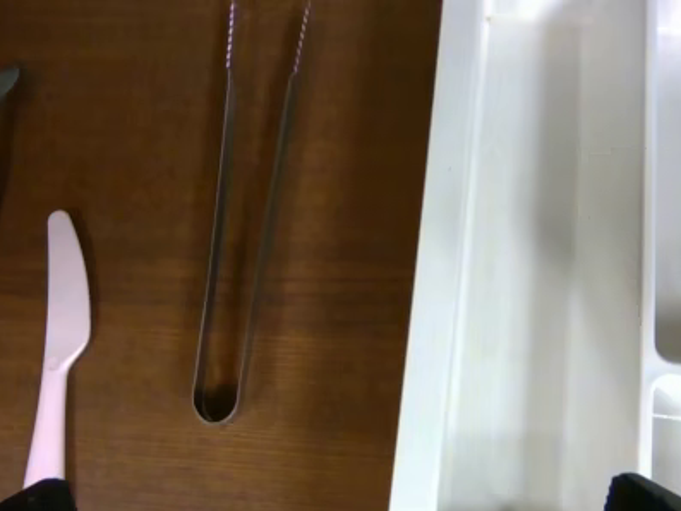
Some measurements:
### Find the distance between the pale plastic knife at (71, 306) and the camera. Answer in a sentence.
It's about 10.8 inches away.

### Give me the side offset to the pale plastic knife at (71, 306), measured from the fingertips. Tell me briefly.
Close to 5.3 inches to the left.

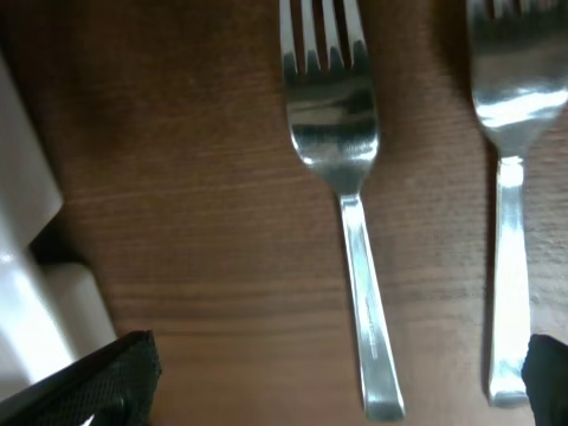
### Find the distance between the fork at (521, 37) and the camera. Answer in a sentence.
It's about 4.0 inches away.

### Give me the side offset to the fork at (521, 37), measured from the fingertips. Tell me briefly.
Close to 1.9 inches to the right.

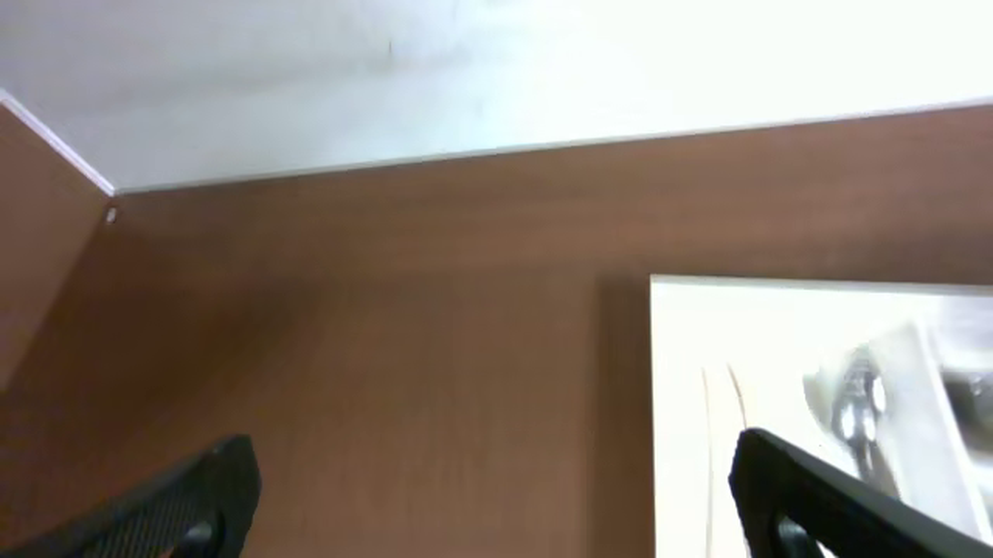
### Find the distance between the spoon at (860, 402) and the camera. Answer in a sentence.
It's about 13.8 inches away.

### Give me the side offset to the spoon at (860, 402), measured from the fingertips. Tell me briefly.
Close to 10.1 inches to the right.

